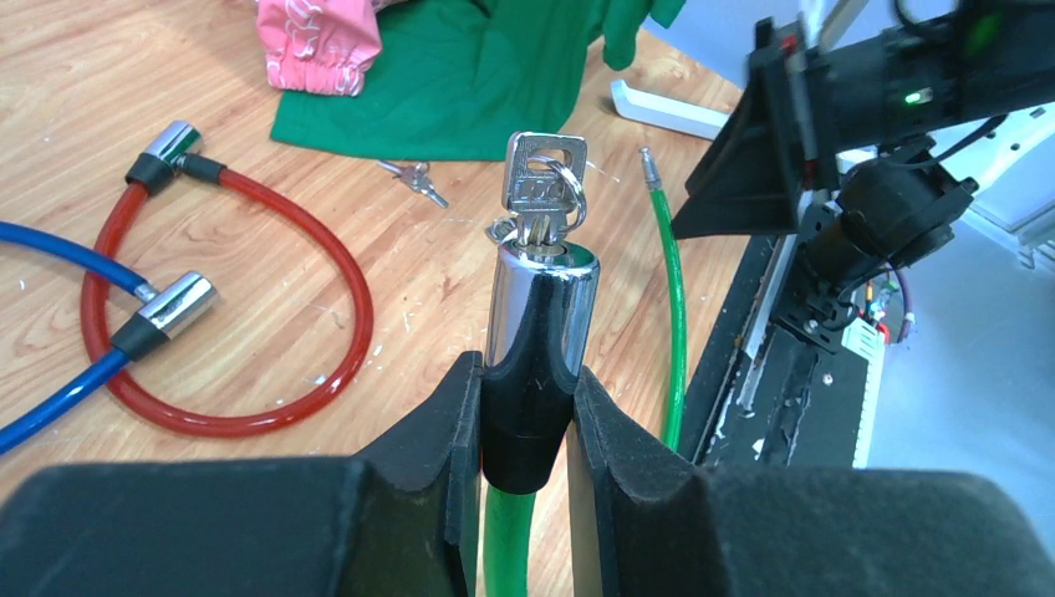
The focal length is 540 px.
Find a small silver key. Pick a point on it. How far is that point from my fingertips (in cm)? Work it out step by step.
Where the fingertips would meet: pixel (534, 371), depth: about 14.9 cm
Small silver key: pixel (544, 179), depth: about 11.2 cm
Forward = object depth - fingertip depth = 11.2 - 14.9 = -3.7 cm
Right of the fingertips: about 0.2 cm
Down from the fingertips: about -4.5 cm
Distance = sqrt(forward^2 + right^2 + down^2) = sqrt((-3.7)^2 + 0.2^2 + (-4.5)^2) = 5.8 cm
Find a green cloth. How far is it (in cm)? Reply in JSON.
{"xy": [474, 77], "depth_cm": 54.2}
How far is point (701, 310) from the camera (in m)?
0.48
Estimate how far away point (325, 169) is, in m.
0.44
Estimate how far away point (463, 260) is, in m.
0.44
